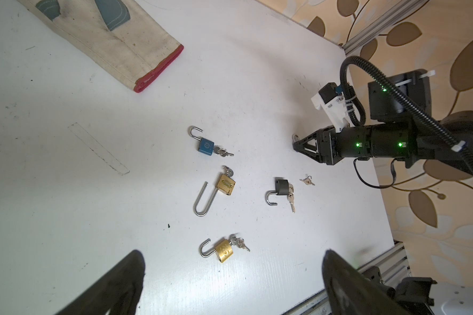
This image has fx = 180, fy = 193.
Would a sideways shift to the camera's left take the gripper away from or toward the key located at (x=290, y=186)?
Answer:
away from
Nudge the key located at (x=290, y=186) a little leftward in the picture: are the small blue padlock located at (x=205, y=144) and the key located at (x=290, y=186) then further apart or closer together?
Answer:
closer together
